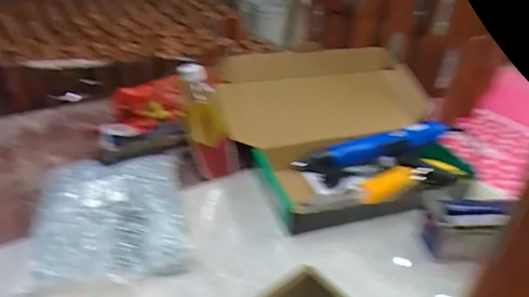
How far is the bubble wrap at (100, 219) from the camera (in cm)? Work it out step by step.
Edges: (29, 235), (184, 217)
True size parallel to the image plane ≈ 20.6 cm
Size in pixels = sqrt((184 - 29)^2 + (235 - 217)^2) = 156 px
Focal length ≈ 410 px
Distance from the camera = focal length * true size / size in pixels = 410 * 20.6 / 156 = 54.1 cm
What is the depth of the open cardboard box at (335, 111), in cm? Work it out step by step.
Edges: (217, 65), (465, 193)
True size parallel to the image plane ≈ 47.4 cm
Size in pixels = sqrt((465 - 217)^2 + (193 - 65)^2) = 279 px
Distance from the camera = focal length * true size / size in pixels = 410 * 47.4 / 279 = 69.7 cm
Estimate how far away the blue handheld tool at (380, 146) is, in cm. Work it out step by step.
Edges: (293, 167), (451, 127)
True size parallel to the image plane ≈ 26.3 cm
Size in pixels = sqrt((451 - 293)^2 + (167 - 127)^2) = 163 px
Distance from the camera = focal length * true size / size in pixels = 410 * 26.3 / 163 = 66.2 cm
